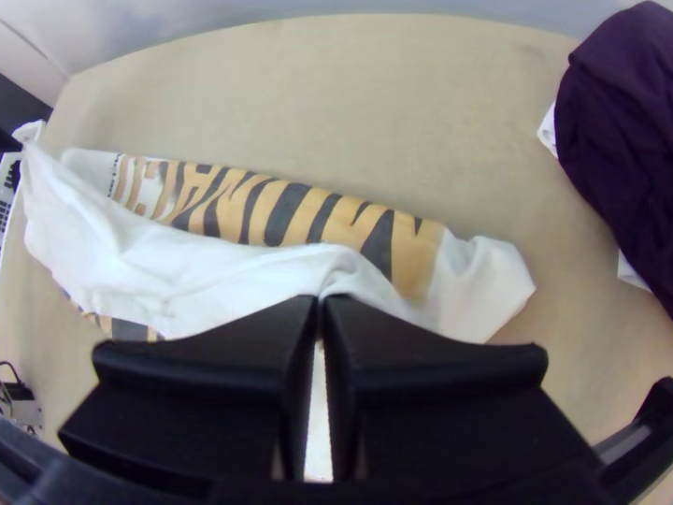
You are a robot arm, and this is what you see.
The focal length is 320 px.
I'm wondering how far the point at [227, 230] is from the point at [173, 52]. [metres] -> It comes to 0.353 metres.
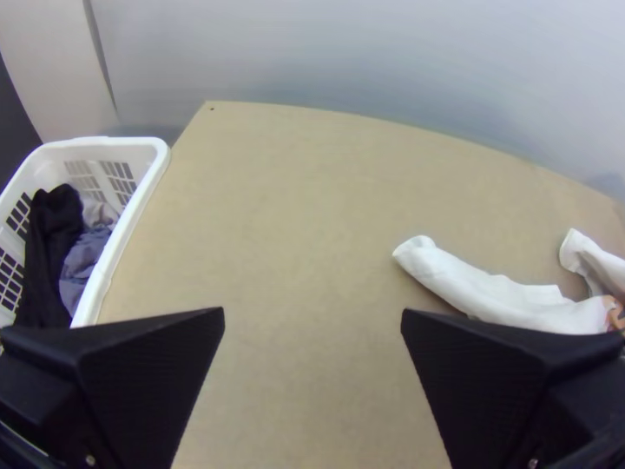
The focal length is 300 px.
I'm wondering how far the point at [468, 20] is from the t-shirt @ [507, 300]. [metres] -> It comes to 0.460 metres.
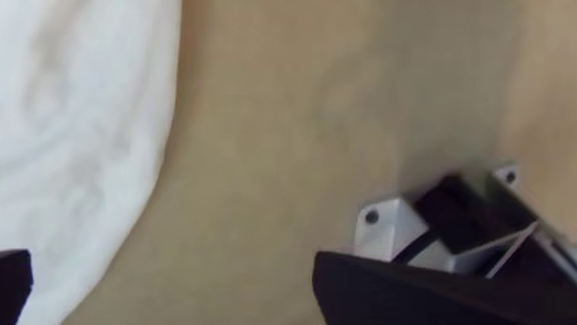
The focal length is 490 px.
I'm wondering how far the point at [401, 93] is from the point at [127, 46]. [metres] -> It comes to 0.130 metres.
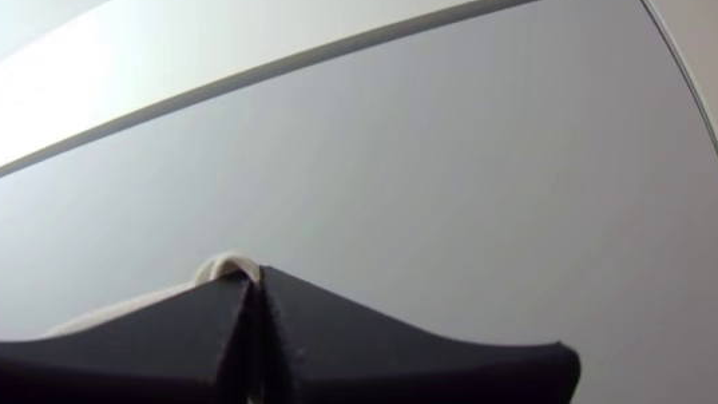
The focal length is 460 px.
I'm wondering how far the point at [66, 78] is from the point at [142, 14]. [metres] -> It comes to 0.260 metres.
